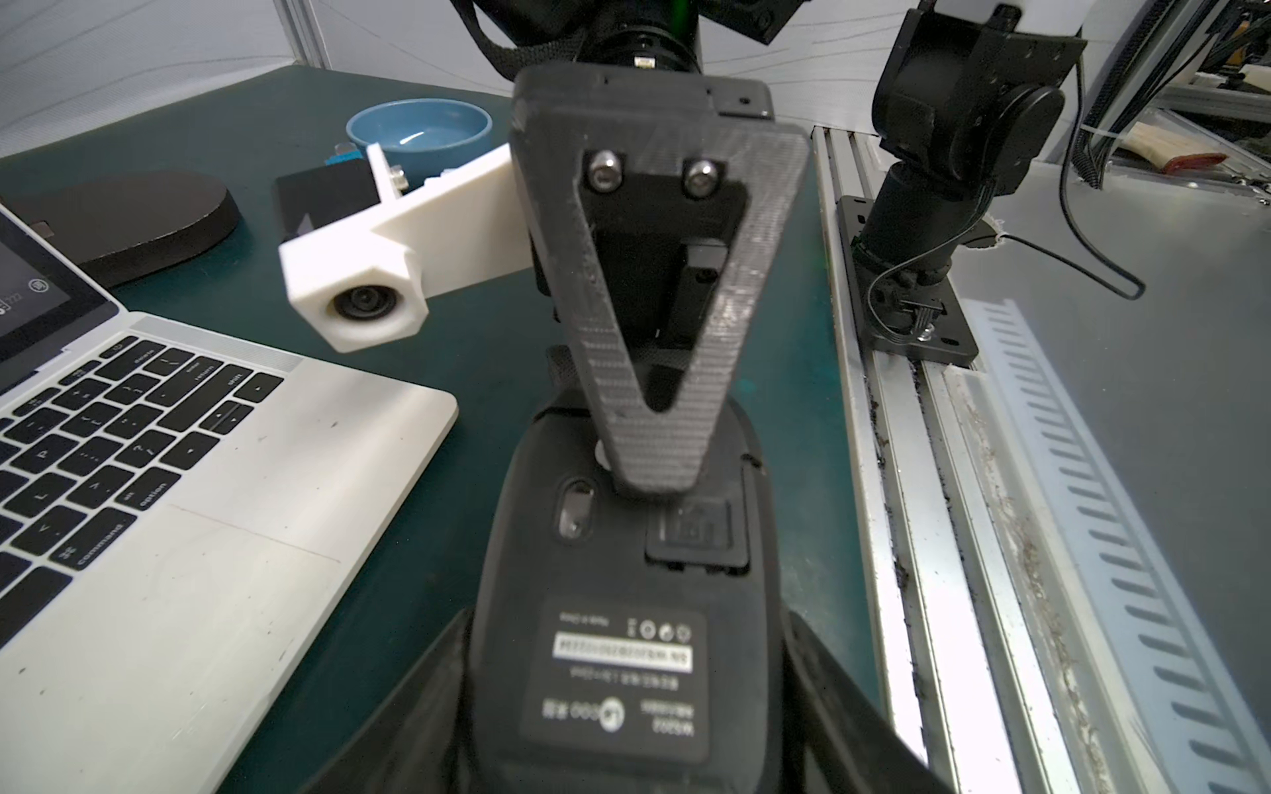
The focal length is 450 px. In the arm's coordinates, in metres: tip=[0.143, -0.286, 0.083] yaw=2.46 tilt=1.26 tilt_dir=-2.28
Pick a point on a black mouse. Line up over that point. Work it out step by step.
Black mouse: pixel (619, 618)
Going straight down, the gripper lands at: (629, 637)
Offset right in the picture ≈ -0.003 m
Offset up in the picture ≈ -0.005 m, after correcting for the viewing angle (in raw pixels, the point is above the landing spot)
Picture right, in the arm's axes = (cos(yaw), sin(yaw)) = (cos(2.46), sin(2.46)) = (-0.777, 0.630)
Picture up, in the arm's axes = (-sin(yaw), cos(yaw)) = (-0.630, -0.777)
Move = offset right · picture right + offset up · picture up = -0.003 · (-0.777, 0.630) + (-0.005) · (-0.630, -0.777) = (0.005, 0.002) m
Goal = tip + move = (0.143, -0.286) + (0.005, 0.002) = (0.148, -0.284) m
Length of the move = √(0.005² + 0.002²) = 0.005 m
Lined up before moving (within 0.02 m)? 0.005 < 0.02, so yes
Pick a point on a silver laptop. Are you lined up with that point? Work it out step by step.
Silver laptop: pixel (206, 550)
Going straight down, the gripper lands at: (629, 637)
Offset right in the picture ≈ -0.156 m
Offset up in the picture ≈ 0.047 m
Picture right, in the arm's axes = (cos(yaw), sin(yaw)) = (cos(2.46), sin(2.46)) = (-0.777, 0.630)
Picture up, in the arm's axes = (-sin(yaw), cos(yaw)) = (-0.630, -0.777)
Move = offset right · picture right + offset up · picture up = -0.156 · (-0.777, 0.630) + 0.047 · (-0.630, -0.777) = (0.092, -0.135) m
Goal = tip + move = (0.143, -0.286) + (0.092, -0.135) = (0.235, -0.421) m
Length of the move = √(0.092² + (-0.135)²) = 0.163 m
Lined up (within 0.02 m)? 0.163 ≥ 0.02, so no
